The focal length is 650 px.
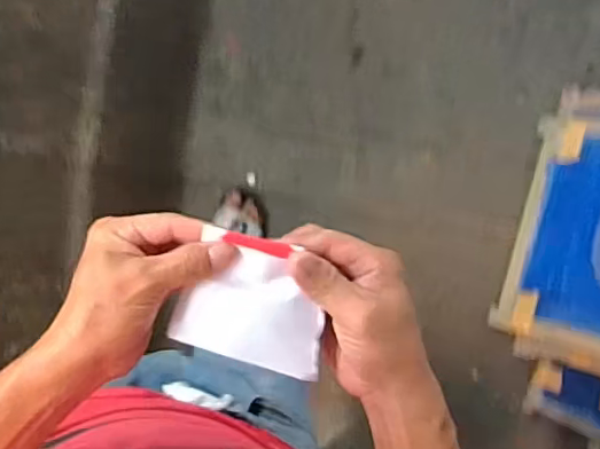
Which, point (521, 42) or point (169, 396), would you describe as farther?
point (521, 42)

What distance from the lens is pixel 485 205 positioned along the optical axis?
1512mm

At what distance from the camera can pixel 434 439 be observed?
0.444 meters

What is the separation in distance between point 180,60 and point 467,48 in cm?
62.7

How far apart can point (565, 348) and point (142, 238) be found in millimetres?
1227

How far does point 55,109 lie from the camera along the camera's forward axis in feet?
4.284

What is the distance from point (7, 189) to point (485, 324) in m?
1.081

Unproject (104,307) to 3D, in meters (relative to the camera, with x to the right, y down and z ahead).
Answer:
(-0.119, 0.051, 0.389)

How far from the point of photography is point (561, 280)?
142.8 cm

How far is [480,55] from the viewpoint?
1.506 metres

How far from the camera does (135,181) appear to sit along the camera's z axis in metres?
1.341

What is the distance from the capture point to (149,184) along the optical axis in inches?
52.91

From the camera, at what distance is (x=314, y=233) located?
1.454ft

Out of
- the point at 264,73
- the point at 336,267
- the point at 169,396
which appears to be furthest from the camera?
the point at 264,73

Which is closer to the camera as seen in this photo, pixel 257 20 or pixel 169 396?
pixel 169 396

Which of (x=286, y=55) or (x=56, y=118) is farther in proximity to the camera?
(x=286, y=55)

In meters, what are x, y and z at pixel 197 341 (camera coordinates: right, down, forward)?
(-0.067, 0.078, 0.425)

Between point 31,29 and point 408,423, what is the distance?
119.7 cm

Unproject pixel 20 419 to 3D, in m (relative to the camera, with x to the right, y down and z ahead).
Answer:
(-0.175, 0.122, 0.389)

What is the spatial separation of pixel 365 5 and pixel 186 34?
39.6 cm

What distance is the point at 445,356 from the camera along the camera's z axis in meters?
1.571

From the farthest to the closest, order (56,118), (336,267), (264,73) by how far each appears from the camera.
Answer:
(264,73)
(56,118)
(336,267)

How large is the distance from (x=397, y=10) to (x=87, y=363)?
126.1 centimetres
